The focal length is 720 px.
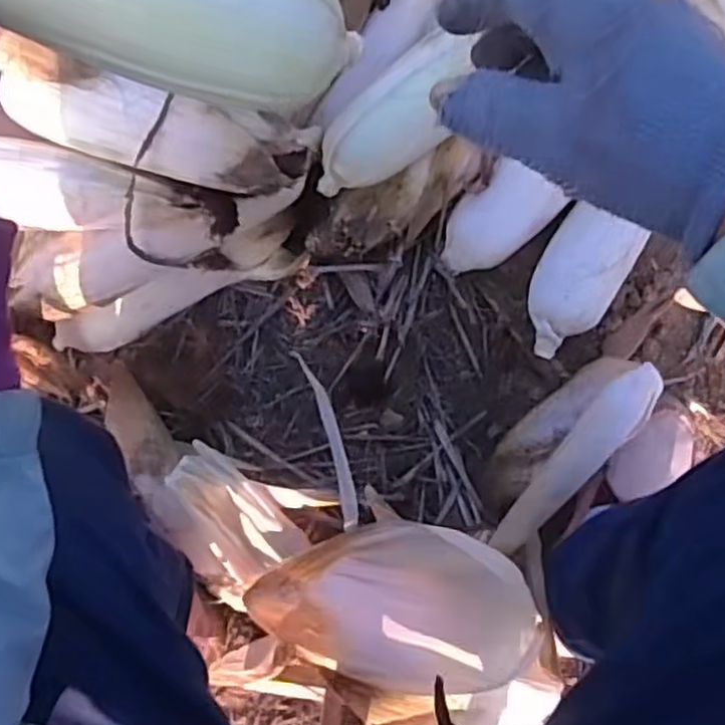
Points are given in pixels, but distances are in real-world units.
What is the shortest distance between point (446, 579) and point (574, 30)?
43.0cm

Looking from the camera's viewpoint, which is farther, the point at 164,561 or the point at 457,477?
the point at 457,477

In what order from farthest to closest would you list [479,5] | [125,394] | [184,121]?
[125,394] → [184,121] → [479,5]

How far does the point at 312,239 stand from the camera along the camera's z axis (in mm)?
595

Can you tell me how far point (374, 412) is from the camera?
2.126 feet

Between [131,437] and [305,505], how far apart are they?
15.1cm

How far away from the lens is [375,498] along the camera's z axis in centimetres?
58.6

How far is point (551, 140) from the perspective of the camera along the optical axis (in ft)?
0.75

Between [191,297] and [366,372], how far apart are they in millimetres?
163

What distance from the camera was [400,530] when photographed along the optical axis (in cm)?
56.6

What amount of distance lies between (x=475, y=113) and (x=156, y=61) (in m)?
0.11

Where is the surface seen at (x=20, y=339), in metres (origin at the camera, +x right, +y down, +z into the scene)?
(-0.246, -0.016, 0.539)

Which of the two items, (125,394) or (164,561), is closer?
(164,561)

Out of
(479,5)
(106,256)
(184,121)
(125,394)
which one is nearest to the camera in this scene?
(479,5)

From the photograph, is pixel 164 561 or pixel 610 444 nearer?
pixel 164 561

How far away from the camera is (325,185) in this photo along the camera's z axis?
1.871 ft

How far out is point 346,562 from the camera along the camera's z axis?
56.6cm

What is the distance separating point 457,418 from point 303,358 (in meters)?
0.15

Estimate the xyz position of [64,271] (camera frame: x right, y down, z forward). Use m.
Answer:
(-0.212, -0.065, 0.532)

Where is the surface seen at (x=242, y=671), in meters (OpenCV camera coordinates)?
(-0.098, 0.254, 0.601)

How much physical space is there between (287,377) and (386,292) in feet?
0.38

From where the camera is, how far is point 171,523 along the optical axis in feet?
1.94

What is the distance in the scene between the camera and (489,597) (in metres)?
0.55
